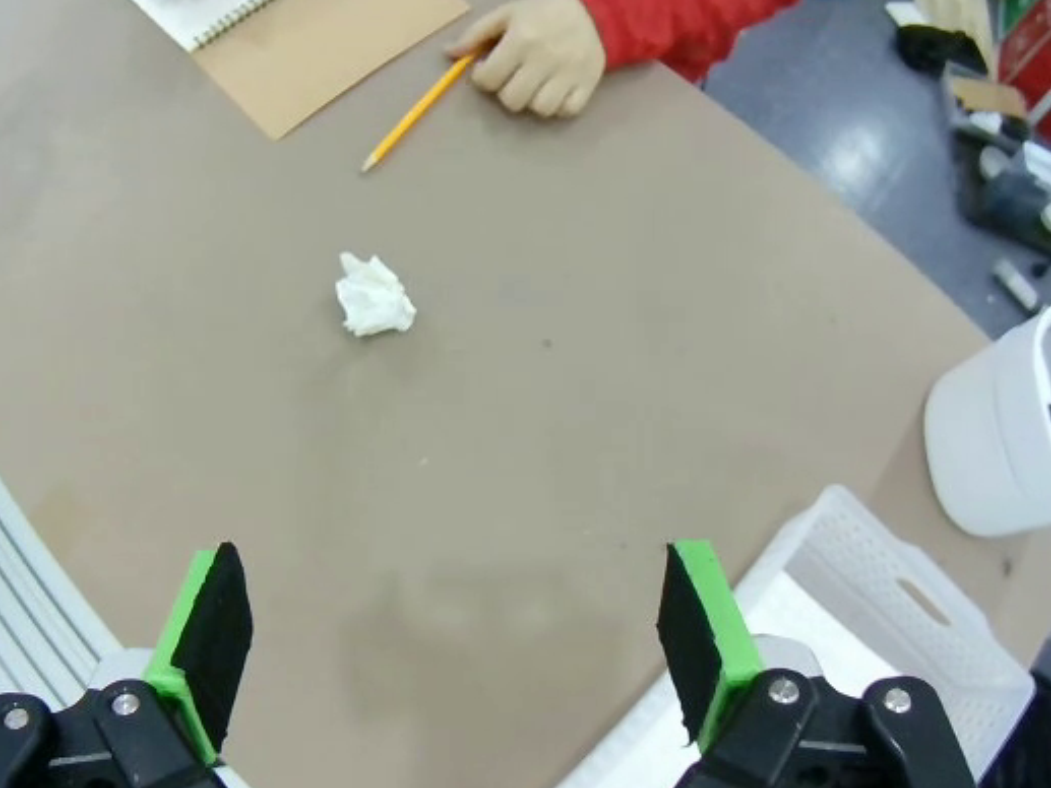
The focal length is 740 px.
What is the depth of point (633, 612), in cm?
43.1
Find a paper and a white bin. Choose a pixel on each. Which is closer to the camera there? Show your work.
Paper: at (373, 297), depth ≈ 47.7 cm
White bin: at (1023, 415), depth ≈ 34.8 cm
Depths: 34.8 < 47.7
Closer to the camera: white bin
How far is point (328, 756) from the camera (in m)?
0.404
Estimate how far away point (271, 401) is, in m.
0.478
